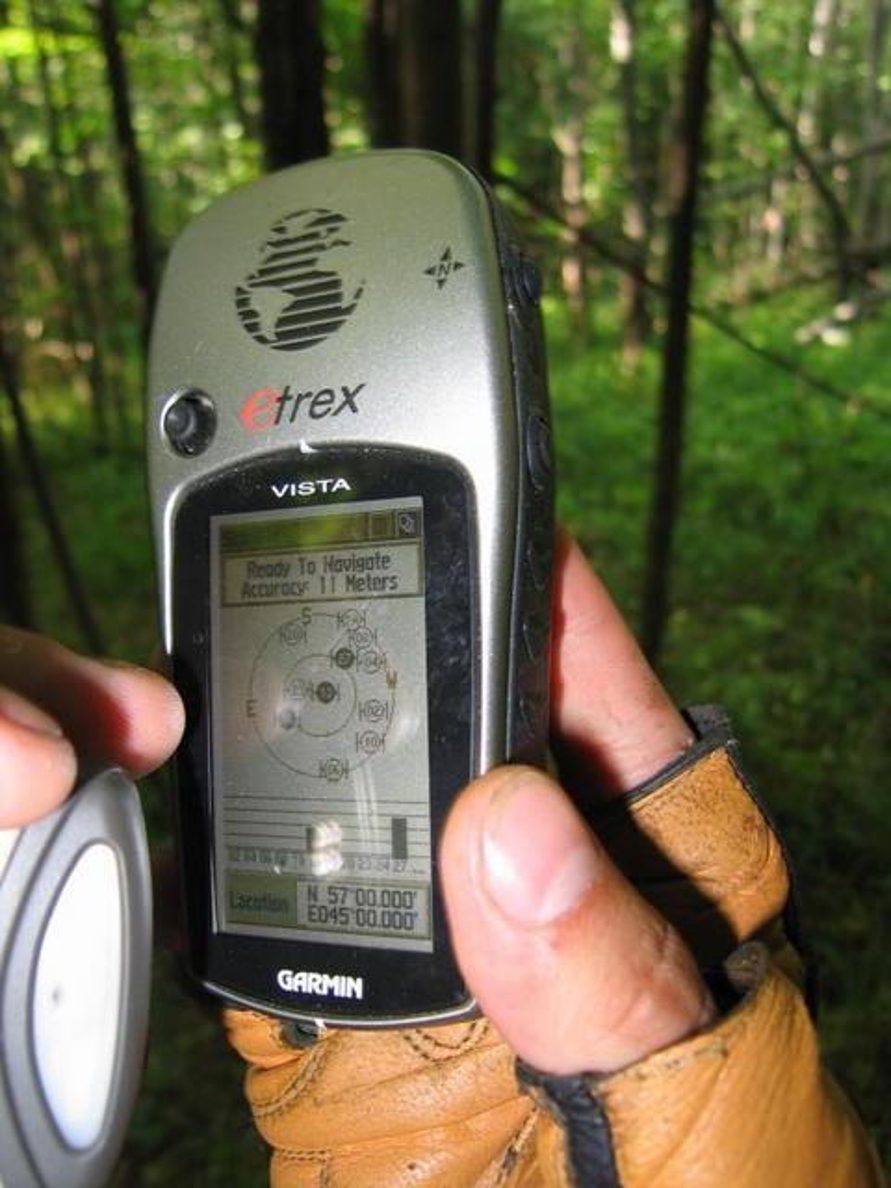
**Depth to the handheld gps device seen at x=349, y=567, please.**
7.1 in.

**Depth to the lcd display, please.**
7.1 in.

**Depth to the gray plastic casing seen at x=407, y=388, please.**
6.9 in.

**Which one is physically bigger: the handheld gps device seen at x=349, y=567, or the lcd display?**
The handheld gps device.

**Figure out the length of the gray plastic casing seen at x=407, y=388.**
4.2 in.

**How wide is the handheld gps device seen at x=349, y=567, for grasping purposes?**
1.9 in.

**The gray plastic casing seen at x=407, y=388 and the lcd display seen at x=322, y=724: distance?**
1.7 in.

